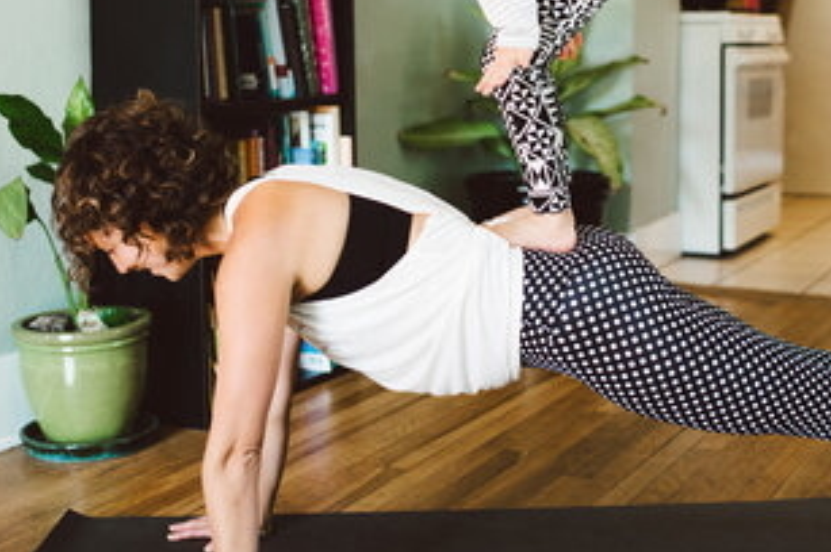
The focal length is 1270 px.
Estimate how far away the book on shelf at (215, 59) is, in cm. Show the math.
Edge pixels: (213, 7), (220, 101)
Physical span ~ 22.0 cm
Span in the image = sqrt((220 - 213)**2 + (101 - 7)**2) = 94 px
Distance from the camera = focal length * physical span / span in the image = 1270 * 22.0 / 94 = 297.2 cm
